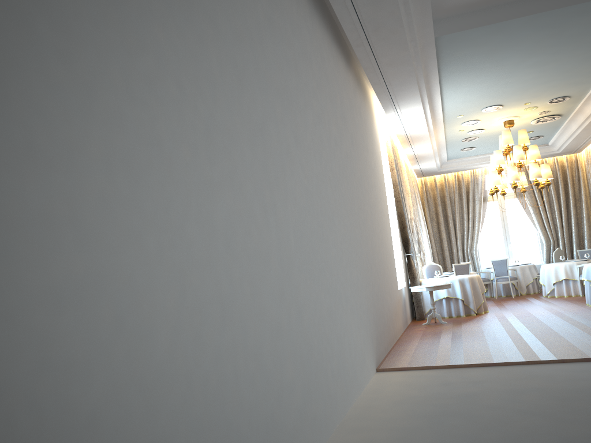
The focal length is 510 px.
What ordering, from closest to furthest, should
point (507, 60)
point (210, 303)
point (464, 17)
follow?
point (210, 303), point (464, 17), point (507, 60)

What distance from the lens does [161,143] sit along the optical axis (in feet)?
7.16

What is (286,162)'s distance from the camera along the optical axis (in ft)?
12.7

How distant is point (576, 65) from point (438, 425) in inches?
295

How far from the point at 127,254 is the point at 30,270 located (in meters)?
0.45

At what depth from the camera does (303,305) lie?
3.80m

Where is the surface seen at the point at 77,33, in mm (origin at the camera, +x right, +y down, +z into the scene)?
(-747, -642, 1750)

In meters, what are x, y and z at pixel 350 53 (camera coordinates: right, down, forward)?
(0.84, -2.57, 7.83)

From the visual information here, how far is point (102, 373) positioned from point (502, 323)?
877cm

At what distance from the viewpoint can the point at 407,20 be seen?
6.13 m

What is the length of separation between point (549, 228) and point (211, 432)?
52.2ft

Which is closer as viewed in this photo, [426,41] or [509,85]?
[426,41]

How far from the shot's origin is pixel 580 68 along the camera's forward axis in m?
9.03

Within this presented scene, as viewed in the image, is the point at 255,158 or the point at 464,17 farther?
the point at 464,17

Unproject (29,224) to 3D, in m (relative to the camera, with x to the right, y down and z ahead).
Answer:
(-0.75, 0.01, 1.44)

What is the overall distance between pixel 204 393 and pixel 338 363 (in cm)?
250

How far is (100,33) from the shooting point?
73.9 inches

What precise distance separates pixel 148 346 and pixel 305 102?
128 inches

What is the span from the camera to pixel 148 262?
197cm

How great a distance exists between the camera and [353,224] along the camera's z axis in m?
6.14

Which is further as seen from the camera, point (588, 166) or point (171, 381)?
point (588, 166)

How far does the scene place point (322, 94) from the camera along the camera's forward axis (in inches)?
216

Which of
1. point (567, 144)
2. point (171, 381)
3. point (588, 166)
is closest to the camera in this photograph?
point (171, 381)
